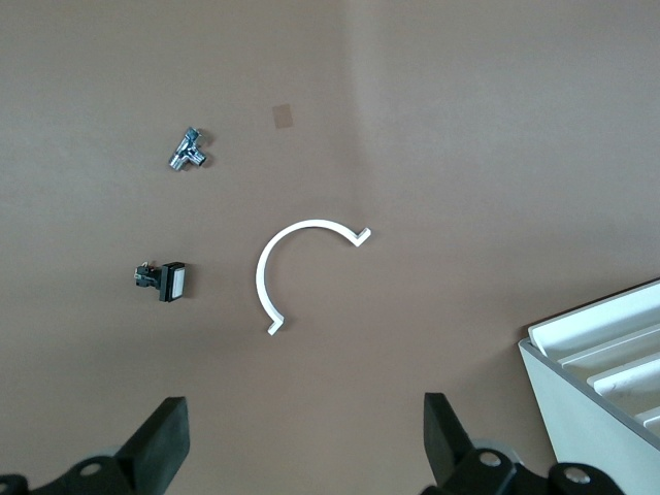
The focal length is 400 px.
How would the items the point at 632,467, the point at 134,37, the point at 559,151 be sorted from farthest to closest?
1. the point at 559,151
2. the point at 134,37
3. the point at 632,467

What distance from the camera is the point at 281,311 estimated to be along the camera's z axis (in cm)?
56.9

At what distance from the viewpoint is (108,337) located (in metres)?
0.567

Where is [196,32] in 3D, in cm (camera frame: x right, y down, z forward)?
(-17.7, -28.4, 51.2)

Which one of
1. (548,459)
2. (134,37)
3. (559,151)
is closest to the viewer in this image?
(134,37)

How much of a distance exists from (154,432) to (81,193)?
0.520m

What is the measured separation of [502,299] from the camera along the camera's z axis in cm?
57.5

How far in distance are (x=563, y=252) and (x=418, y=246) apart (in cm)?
21.1

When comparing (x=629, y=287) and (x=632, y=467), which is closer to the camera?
(x=632, y=467)

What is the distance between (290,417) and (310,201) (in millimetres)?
319

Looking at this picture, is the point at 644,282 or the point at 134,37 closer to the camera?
the point at 134,37

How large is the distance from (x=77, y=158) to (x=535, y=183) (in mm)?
624

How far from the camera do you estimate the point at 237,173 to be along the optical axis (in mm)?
539

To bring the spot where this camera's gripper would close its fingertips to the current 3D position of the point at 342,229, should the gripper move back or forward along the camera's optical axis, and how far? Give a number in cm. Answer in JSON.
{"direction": "forward", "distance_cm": 38.0}

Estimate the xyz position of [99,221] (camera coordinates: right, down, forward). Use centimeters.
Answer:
(-32.0, -4.2, 54.3)

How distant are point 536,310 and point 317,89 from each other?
1.446 ft

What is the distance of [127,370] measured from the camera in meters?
0.574

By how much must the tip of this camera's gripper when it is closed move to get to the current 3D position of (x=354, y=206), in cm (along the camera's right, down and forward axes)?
(3.9, -12.4, 38.6)

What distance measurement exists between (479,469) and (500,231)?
20.03 inches

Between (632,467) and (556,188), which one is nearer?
(632,467)

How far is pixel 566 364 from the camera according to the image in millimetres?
502

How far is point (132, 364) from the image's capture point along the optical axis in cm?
57.3

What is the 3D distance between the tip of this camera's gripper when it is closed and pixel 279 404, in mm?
460

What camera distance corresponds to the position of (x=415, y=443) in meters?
0.605

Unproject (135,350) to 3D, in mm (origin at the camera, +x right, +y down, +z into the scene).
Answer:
(-284, 141, 570)

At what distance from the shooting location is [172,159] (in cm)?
52.7

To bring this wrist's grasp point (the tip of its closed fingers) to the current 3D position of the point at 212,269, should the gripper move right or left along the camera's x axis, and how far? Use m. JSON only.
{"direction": "left", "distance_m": 0.157}
